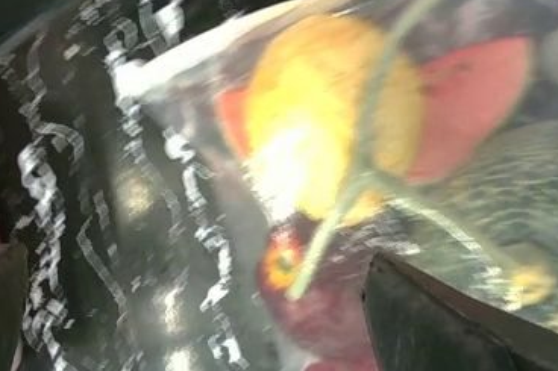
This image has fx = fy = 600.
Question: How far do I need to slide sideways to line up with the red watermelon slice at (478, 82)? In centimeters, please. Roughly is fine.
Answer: 14 cm to the right

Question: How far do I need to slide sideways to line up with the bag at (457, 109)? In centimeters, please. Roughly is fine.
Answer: 13 cm to the right

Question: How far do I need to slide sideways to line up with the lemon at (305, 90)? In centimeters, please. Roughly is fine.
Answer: 4 cm to the right

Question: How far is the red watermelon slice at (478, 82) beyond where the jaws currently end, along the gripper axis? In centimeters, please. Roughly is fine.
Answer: 14 cm

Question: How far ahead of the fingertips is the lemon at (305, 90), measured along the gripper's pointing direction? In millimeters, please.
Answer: 94 mm

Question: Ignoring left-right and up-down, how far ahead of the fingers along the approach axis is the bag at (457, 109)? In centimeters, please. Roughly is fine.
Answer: 13 cm

